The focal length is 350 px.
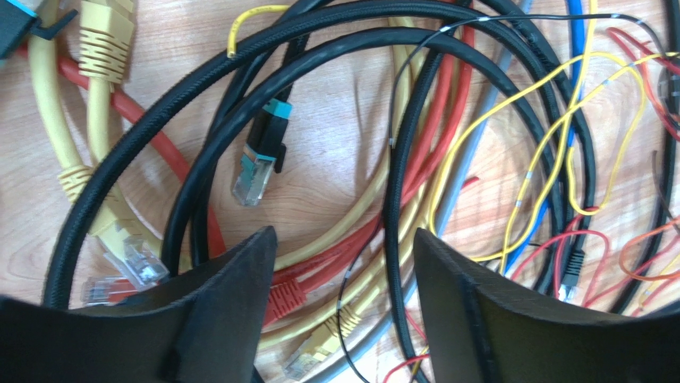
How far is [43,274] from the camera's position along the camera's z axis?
0.415 ft

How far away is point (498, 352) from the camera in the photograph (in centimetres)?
6.7

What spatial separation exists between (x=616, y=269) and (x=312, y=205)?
9.33 inches

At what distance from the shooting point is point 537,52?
0.168 meters

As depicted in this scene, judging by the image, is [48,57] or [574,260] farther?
[574,260]

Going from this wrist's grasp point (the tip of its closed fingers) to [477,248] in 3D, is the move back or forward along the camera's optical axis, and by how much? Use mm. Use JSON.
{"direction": "forward", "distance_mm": 46}

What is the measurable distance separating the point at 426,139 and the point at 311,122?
0.177 ft

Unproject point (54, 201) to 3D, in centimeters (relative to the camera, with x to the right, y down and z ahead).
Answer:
(-10.5, 0.3, 12.3)

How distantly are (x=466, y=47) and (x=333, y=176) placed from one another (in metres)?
0.080

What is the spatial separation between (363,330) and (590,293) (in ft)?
0.581

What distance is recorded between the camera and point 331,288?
0.167 m

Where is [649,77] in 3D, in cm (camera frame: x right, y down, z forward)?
(19.3, -7.4, 21.6)

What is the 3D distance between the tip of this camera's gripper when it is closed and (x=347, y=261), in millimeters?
16

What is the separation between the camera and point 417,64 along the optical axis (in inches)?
6.03

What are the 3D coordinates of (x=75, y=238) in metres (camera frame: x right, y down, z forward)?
(-0.080, 0.013, 0.102)

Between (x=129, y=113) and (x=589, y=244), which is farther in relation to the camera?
(x=589, y=244)

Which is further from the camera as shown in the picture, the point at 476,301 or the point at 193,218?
the point at 193,218

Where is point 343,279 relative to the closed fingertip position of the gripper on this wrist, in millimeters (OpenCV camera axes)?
(0, 22, 18)

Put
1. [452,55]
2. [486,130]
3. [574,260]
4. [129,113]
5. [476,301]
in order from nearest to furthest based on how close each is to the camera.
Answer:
[476,301] → [129,113] → [452,55] → [486,130] → [574,260]

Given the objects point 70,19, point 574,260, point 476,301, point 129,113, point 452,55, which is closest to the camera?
point 476,301

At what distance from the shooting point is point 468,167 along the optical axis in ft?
0.583

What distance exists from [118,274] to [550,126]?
0.725ft

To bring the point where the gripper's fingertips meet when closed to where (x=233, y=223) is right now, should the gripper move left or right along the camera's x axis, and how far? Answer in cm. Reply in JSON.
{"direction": "left", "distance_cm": 4.6}

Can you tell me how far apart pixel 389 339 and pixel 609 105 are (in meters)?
0.193

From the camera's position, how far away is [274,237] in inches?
5.83

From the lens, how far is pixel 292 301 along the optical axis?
0.484 ft

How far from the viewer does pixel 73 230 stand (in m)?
0.101
